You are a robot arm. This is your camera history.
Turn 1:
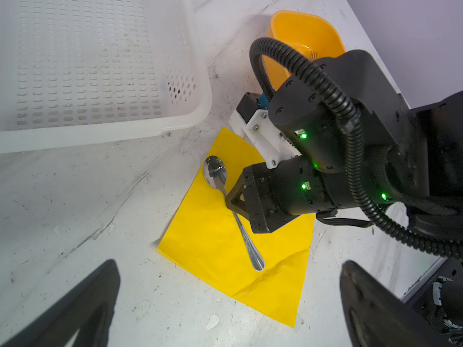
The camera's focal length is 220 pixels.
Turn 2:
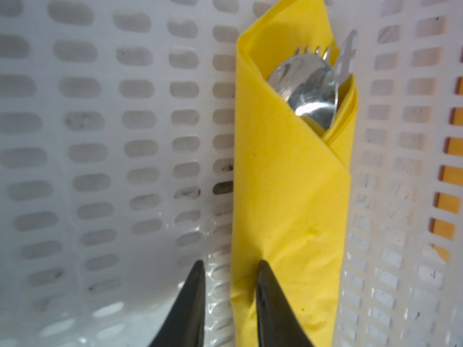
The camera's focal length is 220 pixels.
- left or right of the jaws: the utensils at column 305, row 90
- right
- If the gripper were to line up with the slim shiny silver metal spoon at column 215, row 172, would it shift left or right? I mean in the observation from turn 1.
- left
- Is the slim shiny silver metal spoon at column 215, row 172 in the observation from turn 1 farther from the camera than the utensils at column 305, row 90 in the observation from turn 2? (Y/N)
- Y
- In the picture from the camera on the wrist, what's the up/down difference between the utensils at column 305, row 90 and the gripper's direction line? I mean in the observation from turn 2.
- up: 6.9cm
